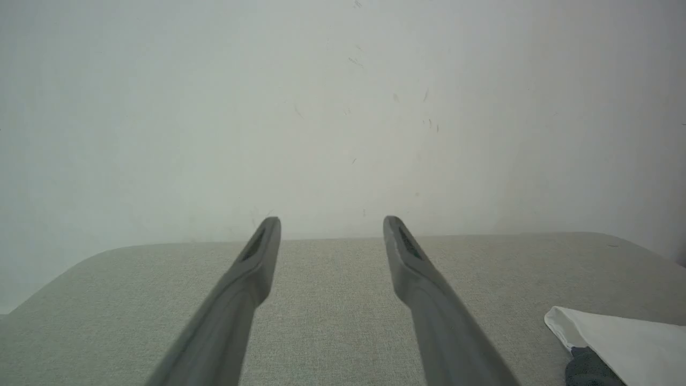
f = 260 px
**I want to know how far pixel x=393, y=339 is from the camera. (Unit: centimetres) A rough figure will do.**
27

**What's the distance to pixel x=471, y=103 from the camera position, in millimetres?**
546

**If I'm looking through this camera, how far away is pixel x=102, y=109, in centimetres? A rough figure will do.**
51

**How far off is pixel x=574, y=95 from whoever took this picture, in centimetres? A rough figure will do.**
55

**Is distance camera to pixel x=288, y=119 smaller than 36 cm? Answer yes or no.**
no

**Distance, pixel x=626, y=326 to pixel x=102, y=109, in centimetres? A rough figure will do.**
88

